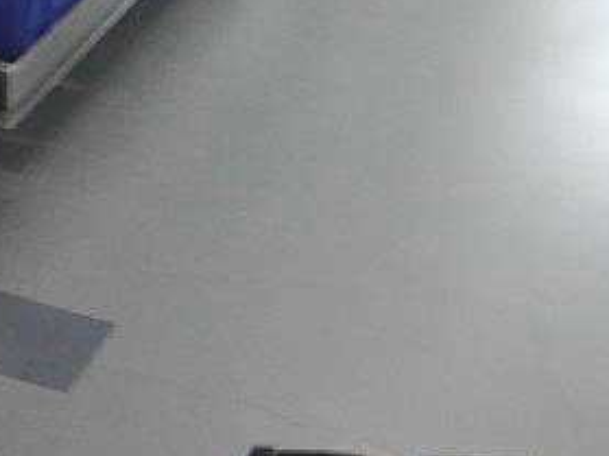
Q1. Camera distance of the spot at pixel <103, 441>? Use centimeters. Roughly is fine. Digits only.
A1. 134

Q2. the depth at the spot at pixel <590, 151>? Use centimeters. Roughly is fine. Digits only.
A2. 184

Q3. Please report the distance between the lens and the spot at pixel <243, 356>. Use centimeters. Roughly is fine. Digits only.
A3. 145

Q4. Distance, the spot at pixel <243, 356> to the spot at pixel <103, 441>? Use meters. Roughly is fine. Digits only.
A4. 0.22

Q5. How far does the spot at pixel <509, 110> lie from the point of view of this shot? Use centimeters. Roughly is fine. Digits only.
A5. 193

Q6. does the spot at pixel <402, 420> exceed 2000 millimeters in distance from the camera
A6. no

